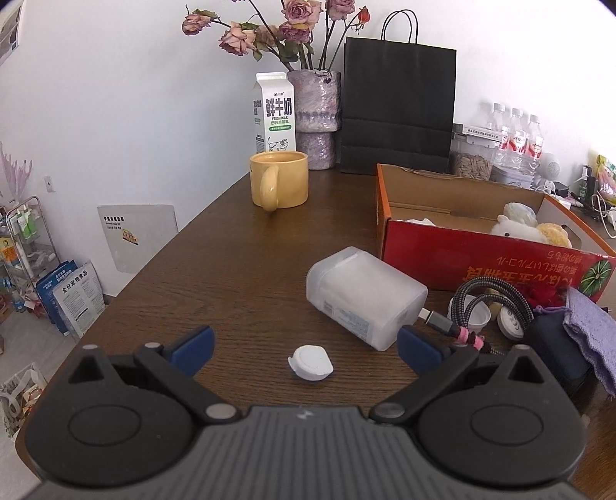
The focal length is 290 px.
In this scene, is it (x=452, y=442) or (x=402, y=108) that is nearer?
(x=452, y=442)

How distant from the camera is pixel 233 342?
0.721 feet

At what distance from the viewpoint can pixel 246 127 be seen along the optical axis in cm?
73.0

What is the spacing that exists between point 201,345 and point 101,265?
1.39 meters

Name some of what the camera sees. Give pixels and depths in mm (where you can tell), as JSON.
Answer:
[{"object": "braided cable", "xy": [459, 307]}, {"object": "small white lid", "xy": [311, 362], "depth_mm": 187}, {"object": "frosted white plastic container", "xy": [366, 295], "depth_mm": 208}, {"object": "milk carton", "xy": [276, 113], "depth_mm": 545}, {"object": "yellow mug", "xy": [279, 184], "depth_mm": 422}]

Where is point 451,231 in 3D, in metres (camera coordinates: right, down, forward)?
(0.128, -0.022, 0.230)

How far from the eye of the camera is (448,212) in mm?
439

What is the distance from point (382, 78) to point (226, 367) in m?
0.62

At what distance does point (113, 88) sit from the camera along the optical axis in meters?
0.70

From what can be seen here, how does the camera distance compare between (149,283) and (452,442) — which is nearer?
(452,442)

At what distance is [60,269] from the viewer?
1053 millimetres

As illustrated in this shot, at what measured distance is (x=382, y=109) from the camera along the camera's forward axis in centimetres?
55.9

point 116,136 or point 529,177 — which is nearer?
point 529,177

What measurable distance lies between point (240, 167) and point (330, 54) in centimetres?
40.8

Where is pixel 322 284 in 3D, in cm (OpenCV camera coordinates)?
(1.3, 2.2, 22.5)

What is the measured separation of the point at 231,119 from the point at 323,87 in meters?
0.30

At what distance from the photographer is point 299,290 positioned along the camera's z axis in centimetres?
27.7

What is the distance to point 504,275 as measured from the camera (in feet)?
0.79
